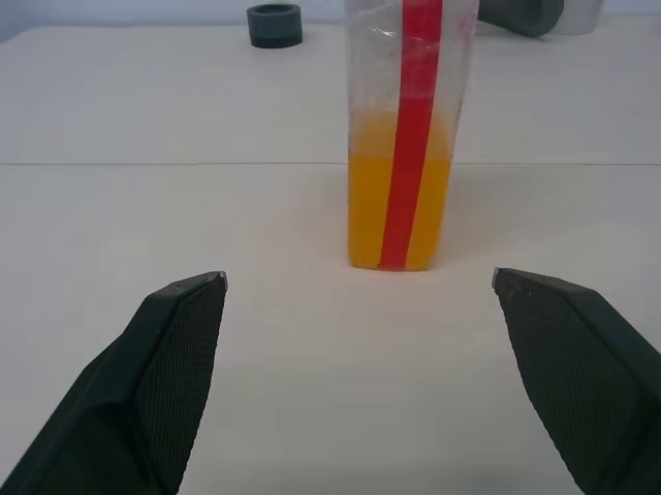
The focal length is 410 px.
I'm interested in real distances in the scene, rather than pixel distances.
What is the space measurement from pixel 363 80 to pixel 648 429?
0.128 meters

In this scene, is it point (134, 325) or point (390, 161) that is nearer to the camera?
point (134, 325)

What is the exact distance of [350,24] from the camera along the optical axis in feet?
0.467

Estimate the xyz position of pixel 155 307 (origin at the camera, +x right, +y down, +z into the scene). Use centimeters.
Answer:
(-3.1, 1.0, 7.3)

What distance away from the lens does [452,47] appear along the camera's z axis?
0.444 feet

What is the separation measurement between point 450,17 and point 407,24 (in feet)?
0.045

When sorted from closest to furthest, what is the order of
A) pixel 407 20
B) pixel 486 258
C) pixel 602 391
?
pixel 602 391 → pixel 407 20 → pixel 486 258

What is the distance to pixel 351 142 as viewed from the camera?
16.1 centimetres

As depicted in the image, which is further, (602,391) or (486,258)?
(486,258)

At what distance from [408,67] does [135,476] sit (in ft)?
0.450

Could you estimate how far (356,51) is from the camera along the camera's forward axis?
0.470 feet

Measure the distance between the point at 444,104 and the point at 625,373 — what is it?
0.366 feet

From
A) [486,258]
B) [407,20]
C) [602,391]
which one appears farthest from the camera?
[486,258]

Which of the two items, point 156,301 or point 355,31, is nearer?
point 156,301

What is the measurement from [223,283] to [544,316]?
0.072 m

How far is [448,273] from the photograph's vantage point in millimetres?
196

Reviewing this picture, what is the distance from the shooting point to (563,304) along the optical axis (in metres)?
0.075

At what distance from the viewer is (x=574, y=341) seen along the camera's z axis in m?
0.071

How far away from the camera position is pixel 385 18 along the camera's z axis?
0.440 ft

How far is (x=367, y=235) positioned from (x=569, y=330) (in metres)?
0.117

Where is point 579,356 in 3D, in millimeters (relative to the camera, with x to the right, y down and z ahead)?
(43, 18, 70)

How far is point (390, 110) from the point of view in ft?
0.488

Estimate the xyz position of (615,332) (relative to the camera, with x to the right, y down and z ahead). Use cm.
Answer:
(4.7, 1.4, 6.6)
